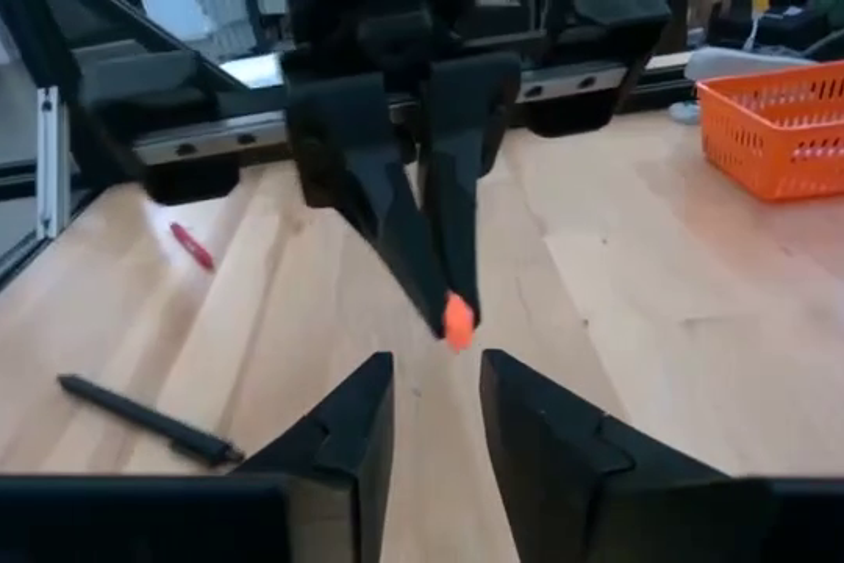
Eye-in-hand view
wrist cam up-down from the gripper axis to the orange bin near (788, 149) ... Up by 2.5 cm.
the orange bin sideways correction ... Right by 23.9 cm.
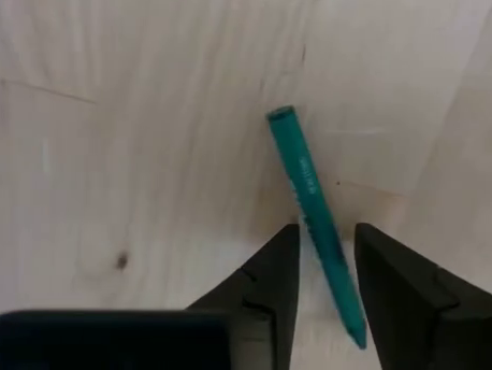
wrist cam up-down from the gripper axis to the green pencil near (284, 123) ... Up by 3.8 cm.
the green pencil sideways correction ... Left by 1.2 cm.
